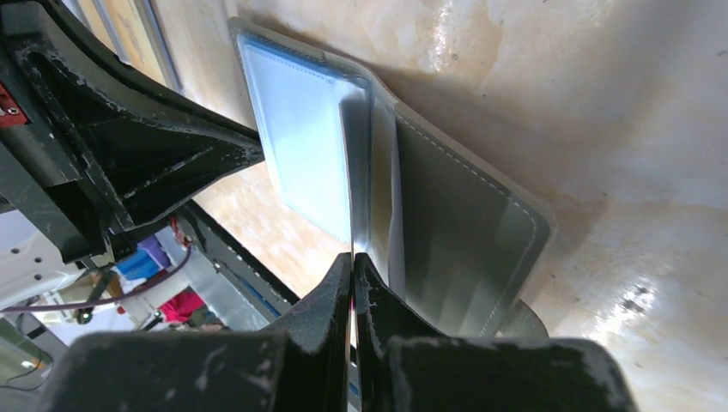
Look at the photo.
[INFO] distance from camera to the point at column 383, row 307: 90mm.
[INFO] distance from camera to the point at column 400, row 99: 126mm.
[INFO] distance from camera to the point at column 123, row 57: 296mm.
[INFO] distance from camera to the point at column 44, row 337: 800mm.
